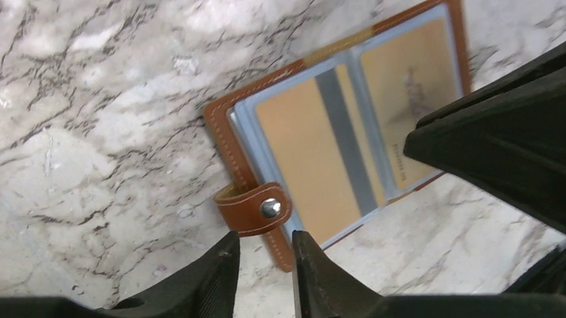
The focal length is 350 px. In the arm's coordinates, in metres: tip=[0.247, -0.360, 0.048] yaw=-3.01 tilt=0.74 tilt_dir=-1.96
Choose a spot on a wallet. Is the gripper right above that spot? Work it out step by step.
Wallet: at (313, 126)
Going straight down, the gripper lands at: (250, 224)
Error right in the image ≈ 0.037 m
Error up in the image ≈ 0.046 m
Image right, in the arm's axes = (cos(yaw), sin(yaw)) = (cos(-3.01), sin(-3.01)) = (-0.991, -0.131)
Image up, in the arm's axes = (-sin(yaw), cos(yaw)) = (0.131, -0.991)
Move = error right × image right + error up × image up = 0.037 × (-0.991, -0.131) + 0.046 × (0.131, -0.991) = (-0.031, -0.050) m
New position = tip + move = (0.247, -0.360) + (-0.031, -0.050) = (0.216, -0.410) m
Length of the move = √((-0.031)² + (-0.050)²) = 0.059 m
Lined up (within 0.02 m)? 0.059 ≥ 0.02, so no
